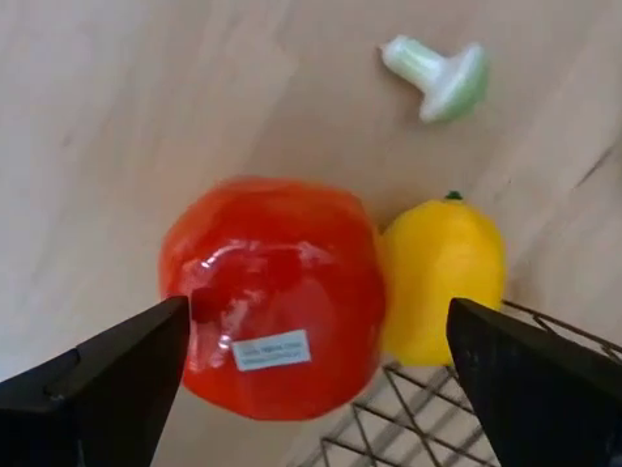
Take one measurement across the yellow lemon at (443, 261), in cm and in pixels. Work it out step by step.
Actual span ≈ 6.7 cm
Endpoints: (443, 200), (443, 364)
Span in pixels = 364 - 200 = 164 px
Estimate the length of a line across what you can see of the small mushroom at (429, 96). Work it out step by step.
Actual span ≈ 2.4 cm
Endpoints: (427, 122), (435, 53)
Span in pixels = √((435 - 427)² + (122 - 53)²) = 69 px
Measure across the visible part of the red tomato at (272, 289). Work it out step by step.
Actual span ≈ 7.6 cm
Endpoints: (272, 179), (272, 419)
Span in pixels = 419 - 179 = 240 px
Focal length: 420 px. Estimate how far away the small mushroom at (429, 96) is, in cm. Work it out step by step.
Distance = focal length × actual span / span in pixels = 420 × 2.4 / 69 = 14.6 cm
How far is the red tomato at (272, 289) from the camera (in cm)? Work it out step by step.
Distance = focal length × actual span / span in pixels = 420 × 7.6 / 240 = 13.3 cm
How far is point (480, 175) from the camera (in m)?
0.19
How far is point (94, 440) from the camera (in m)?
0.06
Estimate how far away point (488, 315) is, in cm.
9.3
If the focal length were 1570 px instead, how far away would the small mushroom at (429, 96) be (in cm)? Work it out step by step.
Distance = focal length × actual span / span in pixels = 1570 × 2.4 / 69 = 54.6 cm
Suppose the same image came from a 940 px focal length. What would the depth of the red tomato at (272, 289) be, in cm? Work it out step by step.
Distance = focal length × actual span / span in pixels = 940 × 7.6 / 240 = 29.8 cm
